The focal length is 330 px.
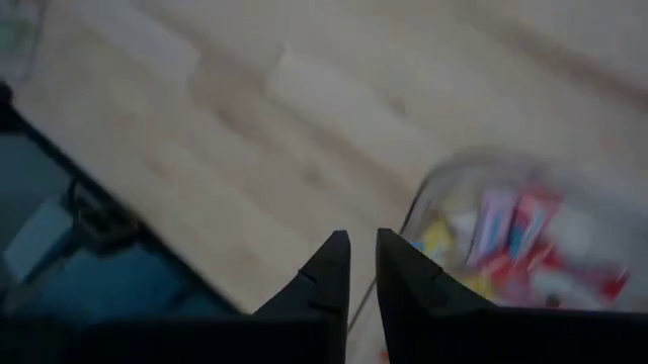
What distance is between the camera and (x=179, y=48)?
1.087 ft

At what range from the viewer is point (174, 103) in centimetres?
34.0

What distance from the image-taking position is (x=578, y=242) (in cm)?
23.2

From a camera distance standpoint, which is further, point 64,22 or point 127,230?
point 64,22

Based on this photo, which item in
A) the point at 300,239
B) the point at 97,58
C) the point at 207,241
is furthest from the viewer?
the point at 97,58

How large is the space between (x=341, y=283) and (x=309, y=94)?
0.244 meters

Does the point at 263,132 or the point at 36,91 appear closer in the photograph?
the point at 263,132

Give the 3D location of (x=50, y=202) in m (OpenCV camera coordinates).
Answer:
(-0.323, 0.022, 0.382)

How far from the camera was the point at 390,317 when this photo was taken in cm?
8.8

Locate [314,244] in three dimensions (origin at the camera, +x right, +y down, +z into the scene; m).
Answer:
(-0.010, 0.055, 0.301)

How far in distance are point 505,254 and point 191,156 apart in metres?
0.297

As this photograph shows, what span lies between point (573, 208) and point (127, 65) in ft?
1.432

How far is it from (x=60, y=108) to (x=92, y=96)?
0.058 metres

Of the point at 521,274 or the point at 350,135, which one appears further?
the point at 350,135

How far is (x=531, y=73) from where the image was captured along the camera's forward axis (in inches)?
9.17

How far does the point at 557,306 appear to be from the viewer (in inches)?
9.41

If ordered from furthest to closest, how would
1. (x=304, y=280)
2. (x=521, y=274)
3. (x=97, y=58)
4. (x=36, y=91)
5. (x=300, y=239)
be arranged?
(x=36, y=91), (x=97, y=58), (x=300, y=239), (x=521, y=274), (x=304, y=280)

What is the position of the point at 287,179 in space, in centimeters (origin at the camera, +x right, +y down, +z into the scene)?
(-3.6, -0.4, 30.4)

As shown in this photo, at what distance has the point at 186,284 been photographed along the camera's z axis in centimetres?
35.3

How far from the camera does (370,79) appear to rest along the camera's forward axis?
271 mm

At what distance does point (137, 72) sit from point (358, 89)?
0.811ft

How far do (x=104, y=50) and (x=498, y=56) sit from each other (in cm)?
39.8

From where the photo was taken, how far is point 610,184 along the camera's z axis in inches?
8.80
